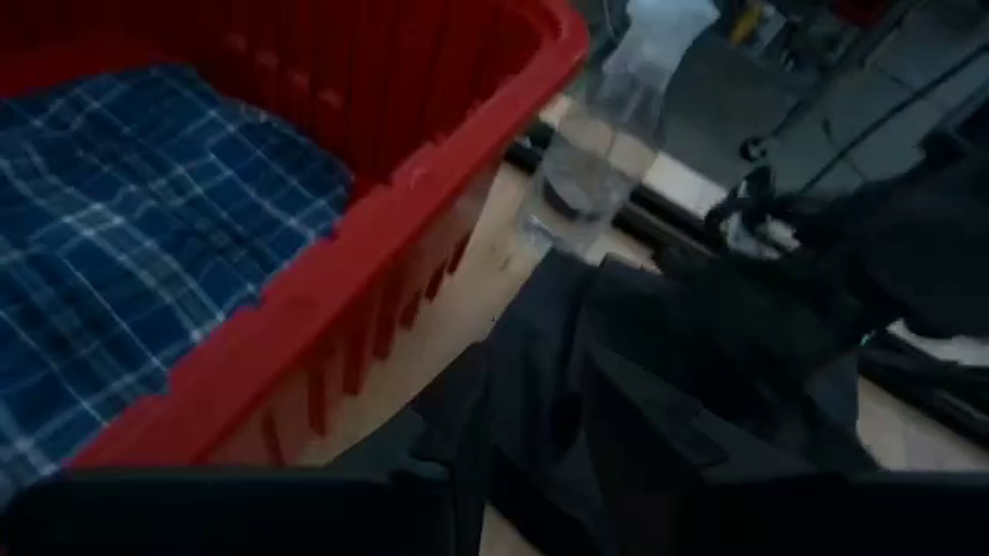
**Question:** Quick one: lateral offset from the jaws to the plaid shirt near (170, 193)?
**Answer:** Roughly 0.239 metres to the left for the plaid shirt near (170, 193).

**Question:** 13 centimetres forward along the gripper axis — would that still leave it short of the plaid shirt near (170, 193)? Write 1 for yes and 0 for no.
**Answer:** 1

